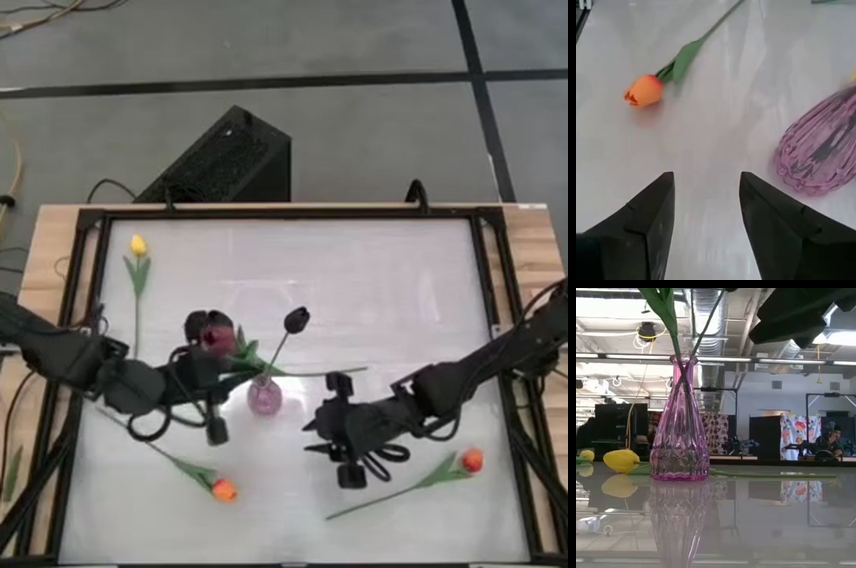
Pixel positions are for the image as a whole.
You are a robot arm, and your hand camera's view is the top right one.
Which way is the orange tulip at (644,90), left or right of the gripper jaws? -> Left.
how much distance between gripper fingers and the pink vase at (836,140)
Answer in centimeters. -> 13.1 centimeters.
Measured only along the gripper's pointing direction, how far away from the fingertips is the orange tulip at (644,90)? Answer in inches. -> 6.9 inches.
